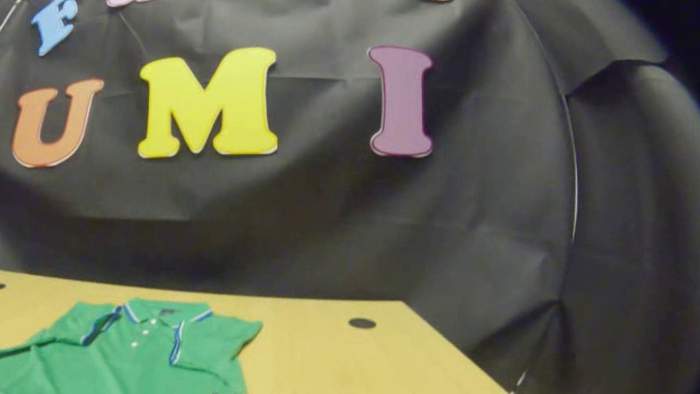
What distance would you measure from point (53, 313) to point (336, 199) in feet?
2.138

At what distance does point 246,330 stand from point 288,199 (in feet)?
1.155

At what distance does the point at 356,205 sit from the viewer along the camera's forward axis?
0.752 meters

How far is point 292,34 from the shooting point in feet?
2.424

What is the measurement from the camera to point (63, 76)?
24.95 inches

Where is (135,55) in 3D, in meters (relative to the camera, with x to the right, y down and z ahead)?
(-0.515, -0.476, 0.684)

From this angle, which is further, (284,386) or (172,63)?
(172,63)

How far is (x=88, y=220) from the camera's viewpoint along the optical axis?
621mm

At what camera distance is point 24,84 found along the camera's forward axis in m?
0.590

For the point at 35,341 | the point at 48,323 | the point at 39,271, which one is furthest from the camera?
the point at 39,271

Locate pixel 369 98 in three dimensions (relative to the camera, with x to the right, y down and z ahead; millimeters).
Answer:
(60, -255, 735)

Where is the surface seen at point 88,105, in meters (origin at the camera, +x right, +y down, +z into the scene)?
(-0.648, -0.322, 0.647)

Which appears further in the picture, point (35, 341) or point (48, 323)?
point (48, 323)

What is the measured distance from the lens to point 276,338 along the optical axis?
0.472m

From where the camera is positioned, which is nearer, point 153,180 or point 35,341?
point 35,341

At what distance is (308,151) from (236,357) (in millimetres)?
499

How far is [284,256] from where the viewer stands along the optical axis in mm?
732

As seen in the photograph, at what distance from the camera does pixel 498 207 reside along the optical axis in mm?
735

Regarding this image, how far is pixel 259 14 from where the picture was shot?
73.7 cm

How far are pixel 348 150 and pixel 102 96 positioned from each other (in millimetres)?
652

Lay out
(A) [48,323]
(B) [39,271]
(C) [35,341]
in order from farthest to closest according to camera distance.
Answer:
(B) [39,271]
(A) [48,323]
(C) [35,341]

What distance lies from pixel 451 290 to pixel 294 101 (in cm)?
60.2

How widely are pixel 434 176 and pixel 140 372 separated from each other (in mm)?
719
